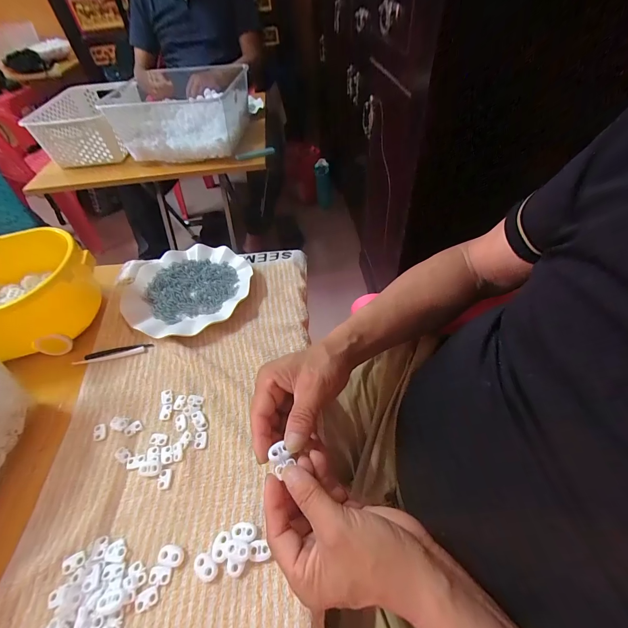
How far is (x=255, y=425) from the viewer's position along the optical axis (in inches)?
11.30

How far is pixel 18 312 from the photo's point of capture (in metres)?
0.371

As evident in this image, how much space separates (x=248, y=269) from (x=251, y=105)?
80.9cm

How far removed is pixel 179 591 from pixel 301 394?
19.1 cm

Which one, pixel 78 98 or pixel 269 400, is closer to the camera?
pixel 269 400

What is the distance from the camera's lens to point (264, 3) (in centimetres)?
130.7

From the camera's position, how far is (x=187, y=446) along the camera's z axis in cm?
33.8

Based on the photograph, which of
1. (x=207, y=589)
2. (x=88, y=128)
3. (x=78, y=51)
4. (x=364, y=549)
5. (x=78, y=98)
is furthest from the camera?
(x=78, y=51)

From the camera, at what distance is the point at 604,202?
0.733ft

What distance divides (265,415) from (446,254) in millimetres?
304

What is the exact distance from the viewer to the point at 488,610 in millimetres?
208

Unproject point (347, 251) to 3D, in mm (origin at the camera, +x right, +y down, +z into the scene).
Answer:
(188, -352, 1777)

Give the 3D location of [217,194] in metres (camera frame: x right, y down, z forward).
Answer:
(-0.498, -0.622, 1.631)

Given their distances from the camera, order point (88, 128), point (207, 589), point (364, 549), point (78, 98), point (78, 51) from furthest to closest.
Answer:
point (78, 51), point (78, 98), point (88, 128), point (207, 589), point (364, 549)

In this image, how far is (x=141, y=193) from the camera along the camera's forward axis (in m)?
1.062

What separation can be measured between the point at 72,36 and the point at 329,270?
152.2cm

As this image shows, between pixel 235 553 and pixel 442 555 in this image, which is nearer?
pixel 442 555

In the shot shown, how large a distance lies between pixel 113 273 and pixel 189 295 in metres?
0.180

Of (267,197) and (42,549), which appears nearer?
(42,549)

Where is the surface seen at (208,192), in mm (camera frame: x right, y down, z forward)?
(-532, -618, 1595)

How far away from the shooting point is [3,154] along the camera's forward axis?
3.553ft

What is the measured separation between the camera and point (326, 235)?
66.31 inches

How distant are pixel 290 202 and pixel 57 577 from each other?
1465mm
